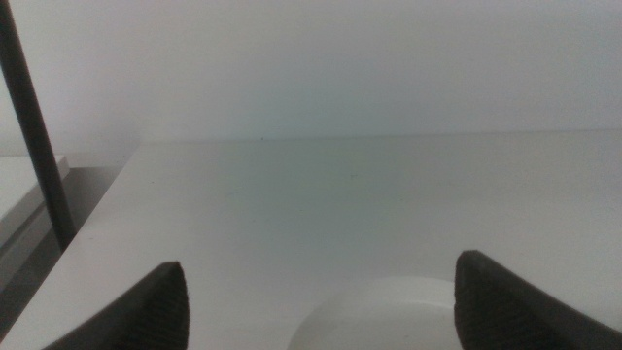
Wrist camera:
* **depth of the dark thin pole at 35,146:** 16.5 in
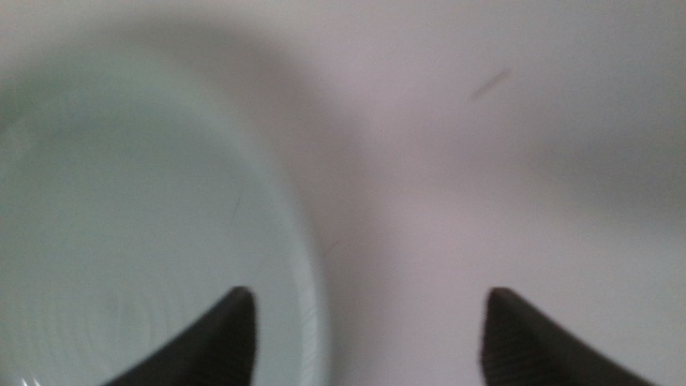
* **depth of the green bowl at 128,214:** 8.1 in
